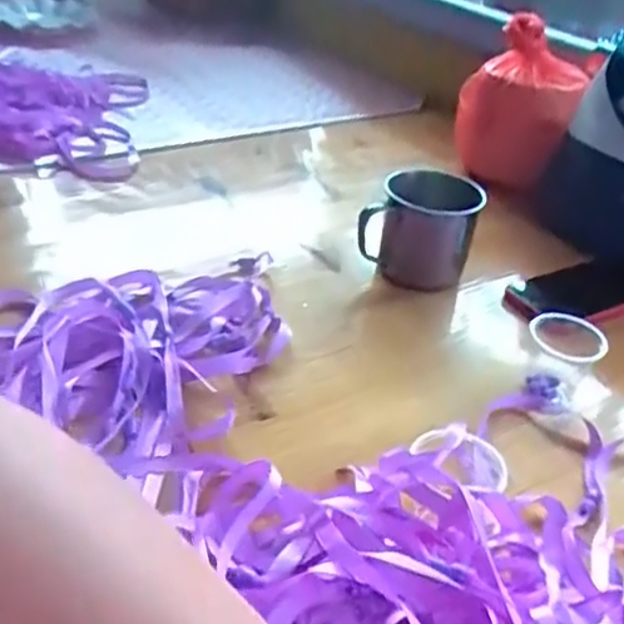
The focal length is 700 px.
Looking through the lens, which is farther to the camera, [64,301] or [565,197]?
[565,197]

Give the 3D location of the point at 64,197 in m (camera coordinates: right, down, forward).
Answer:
(-0.249, -0.115, 0.708)

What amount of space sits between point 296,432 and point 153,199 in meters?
0.361

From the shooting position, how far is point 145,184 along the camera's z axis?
2.420ft

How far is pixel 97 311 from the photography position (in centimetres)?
49.6

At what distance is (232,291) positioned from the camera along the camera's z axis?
54.4 cm

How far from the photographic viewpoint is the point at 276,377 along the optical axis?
485 mm

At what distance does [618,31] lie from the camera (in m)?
2.204

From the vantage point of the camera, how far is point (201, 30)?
1.584 metres

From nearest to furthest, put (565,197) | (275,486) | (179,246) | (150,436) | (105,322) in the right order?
(275,486) → (150,436) → (105,322) → (565,197) → (179,246)

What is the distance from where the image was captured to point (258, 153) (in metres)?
0.880

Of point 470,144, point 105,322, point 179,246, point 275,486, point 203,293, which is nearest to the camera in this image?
point 275,486

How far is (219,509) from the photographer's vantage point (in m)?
0.391

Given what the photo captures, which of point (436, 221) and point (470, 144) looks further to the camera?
point (470, 144)

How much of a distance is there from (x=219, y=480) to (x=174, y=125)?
0.657 m

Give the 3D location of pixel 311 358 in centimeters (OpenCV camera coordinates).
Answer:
(0.0, 3.4, 50.8)

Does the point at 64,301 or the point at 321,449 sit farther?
the point at 64,301

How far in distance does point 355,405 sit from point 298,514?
0.377 ft

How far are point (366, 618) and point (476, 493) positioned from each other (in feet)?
0.279

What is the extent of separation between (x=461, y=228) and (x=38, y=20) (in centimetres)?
108.3

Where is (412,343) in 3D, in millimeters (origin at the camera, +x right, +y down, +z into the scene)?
(77, 24, 537)

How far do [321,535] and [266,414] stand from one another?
134 mm

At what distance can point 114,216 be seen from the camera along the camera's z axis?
0.713m
